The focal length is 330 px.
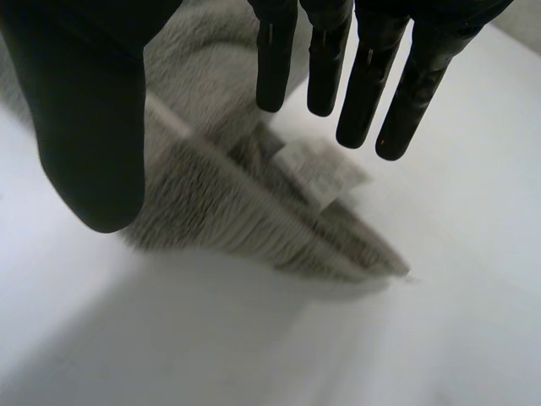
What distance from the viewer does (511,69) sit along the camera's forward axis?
471 millimetres

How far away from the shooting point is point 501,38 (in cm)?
54.1

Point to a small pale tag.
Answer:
(316, 172)

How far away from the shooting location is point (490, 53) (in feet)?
1.586

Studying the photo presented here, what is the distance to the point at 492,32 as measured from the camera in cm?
54.5
